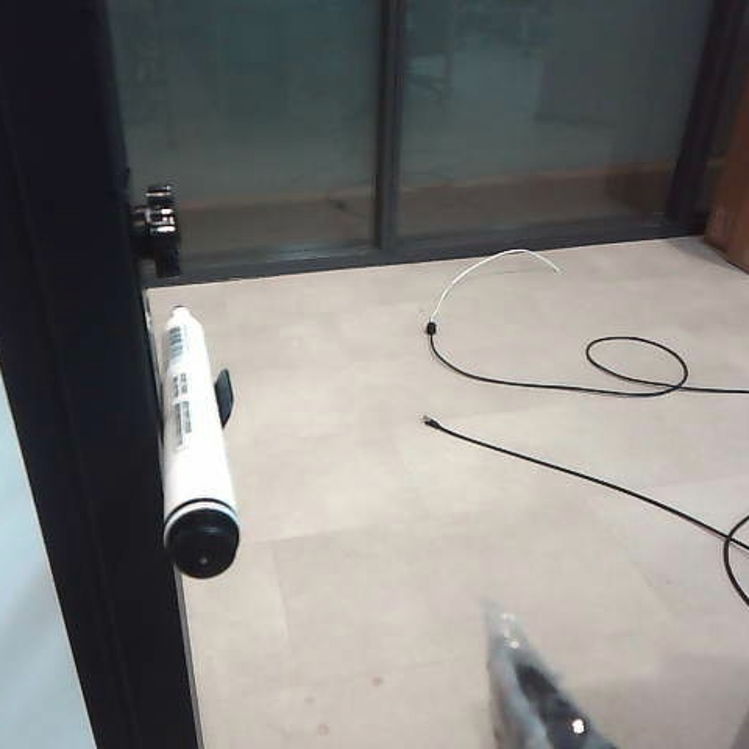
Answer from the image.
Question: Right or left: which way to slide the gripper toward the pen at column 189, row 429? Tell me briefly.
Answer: Left, that's it.

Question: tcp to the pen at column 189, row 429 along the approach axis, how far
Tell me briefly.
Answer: About 7.8 centimeters, forward only.

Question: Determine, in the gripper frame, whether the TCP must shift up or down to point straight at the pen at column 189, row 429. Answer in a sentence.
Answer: Move the gripper down.

